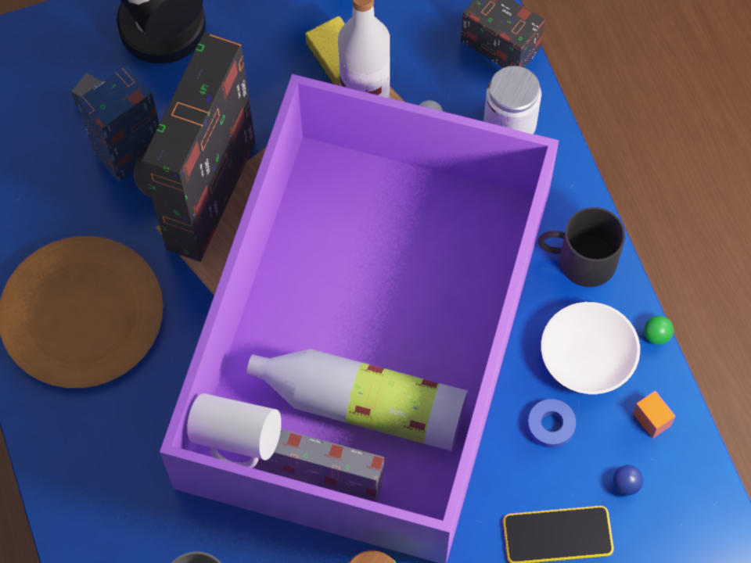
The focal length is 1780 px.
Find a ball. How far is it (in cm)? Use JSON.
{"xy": [627, 479], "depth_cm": 247.9}
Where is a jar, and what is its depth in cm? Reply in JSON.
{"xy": [513, 99], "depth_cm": 263.8}
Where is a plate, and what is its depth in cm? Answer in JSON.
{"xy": [80, 312], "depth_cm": 262.5}
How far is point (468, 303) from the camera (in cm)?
262.7
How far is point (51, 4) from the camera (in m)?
2.841
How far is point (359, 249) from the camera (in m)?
2.663
